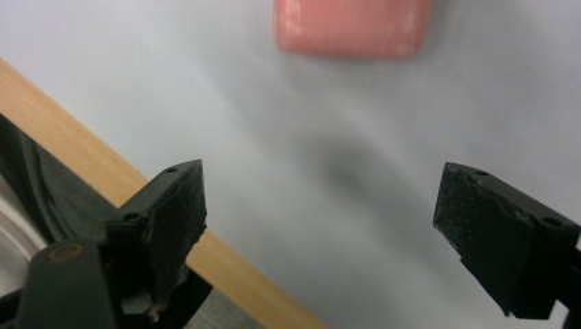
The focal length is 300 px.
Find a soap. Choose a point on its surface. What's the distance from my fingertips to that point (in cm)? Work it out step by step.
Where the fingertips would meet: pixel (313, 181), depth ≈ 11.2 cm
Soap: pixel (352, 26), depth ≈ 10.0 cm
Forward = object depth - fingertip depth = 10.0 - 11.2 = -1.2 cm
Right of the fingertips ≈ 1.2 cm
Down from the fingertips ≈ -5.3 cm
Straight-line distance = sqrt(forward^2 + right^2 + down^2) = sqrt((-1.2)^2 + 1.2^2 + (-5.3)^2) = 5.6 cm
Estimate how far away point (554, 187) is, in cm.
13.8
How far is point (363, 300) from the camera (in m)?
0.17
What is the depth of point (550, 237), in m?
0.06
